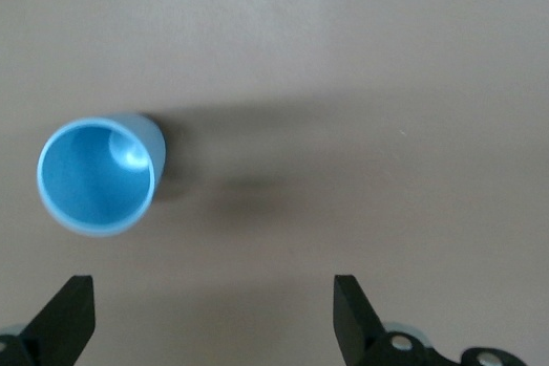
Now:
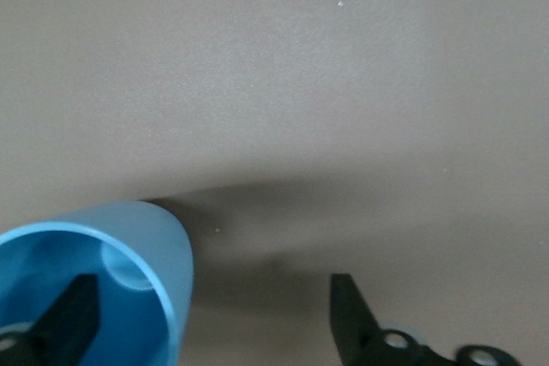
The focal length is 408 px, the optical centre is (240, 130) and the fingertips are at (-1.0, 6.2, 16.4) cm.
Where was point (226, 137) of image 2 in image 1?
[189, 76]
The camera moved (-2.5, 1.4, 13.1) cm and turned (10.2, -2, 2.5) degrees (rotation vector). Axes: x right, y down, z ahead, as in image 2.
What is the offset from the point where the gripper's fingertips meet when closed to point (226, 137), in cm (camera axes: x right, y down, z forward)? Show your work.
Same point in image 1: (189, 76)
Lens distortion: small
Without the rotation = (189, 76) rotated by (-10.2, 2, -2.5) degrees = (203, 151)
Parallax in x = 203 − 226 = -23 px
Pixels from centre = 203 − 240 = -37 px
Depth = (focal length × move right − pixels from centre × move ahead) / parallax = (408 × (-2.5) − (-37) × 13.1) / (-23) = (-1020 − (-484.7)) / (-23) = -535.3 / (-23) = 23.3 cm
Right of the camera = (x − centre x) × depth / focal length = (226 − 240) × 23.3 / 408 = -0.8 cm
Down from the camera = (y − centre y) × depth / focal length = (137 − 130) × 23.3 / 408 = 0.4 cm
From the fingertips = (right, down, depth) − fingertips = (-0.8, 0.4, 23.3) − (-1.0, 6.2, 16.4) = (0.2, -5.8, 6.9) cm
Between the fingers? no
